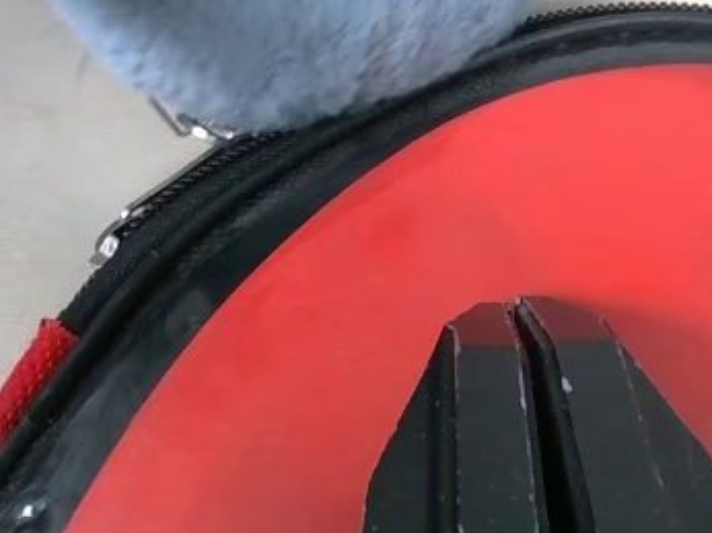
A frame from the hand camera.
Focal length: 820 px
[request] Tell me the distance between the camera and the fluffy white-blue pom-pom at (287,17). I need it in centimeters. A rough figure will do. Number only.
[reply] 11
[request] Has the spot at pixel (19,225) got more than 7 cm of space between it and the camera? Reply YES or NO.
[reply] YES
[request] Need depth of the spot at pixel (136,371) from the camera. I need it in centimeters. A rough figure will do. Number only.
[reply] 11
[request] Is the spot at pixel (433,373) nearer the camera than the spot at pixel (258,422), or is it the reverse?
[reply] spot at pixel (433,373)
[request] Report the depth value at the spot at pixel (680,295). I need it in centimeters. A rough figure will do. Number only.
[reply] 10
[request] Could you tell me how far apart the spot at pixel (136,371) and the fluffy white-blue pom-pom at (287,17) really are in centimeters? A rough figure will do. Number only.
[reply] 5
